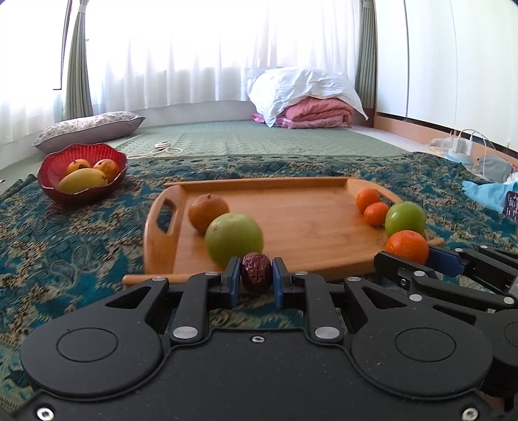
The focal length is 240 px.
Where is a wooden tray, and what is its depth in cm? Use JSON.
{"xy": [311, 224], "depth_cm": 32.7}
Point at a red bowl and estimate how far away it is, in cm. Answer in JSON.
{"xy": [51, 173], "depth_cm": 37.6}
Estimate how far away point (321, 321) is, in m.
0.064
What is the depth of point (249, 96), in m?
1.558
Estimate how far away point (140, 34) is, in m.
1.241
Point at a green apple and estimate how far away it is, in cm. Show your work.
Location: (232, 234)
Edge pixels: (206, 248), (258, 226)
Size in pixels = √((258 - 206)² + (248 - 226)²) = 56 px
Physical size ≈ 5.3 cm
Depth = focal length · physical size / size in pixels = 240 · 5.3 / 56 = 22.7 cm
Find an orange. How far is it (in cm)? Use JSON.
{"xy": [407, 244], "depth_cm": 15.0}
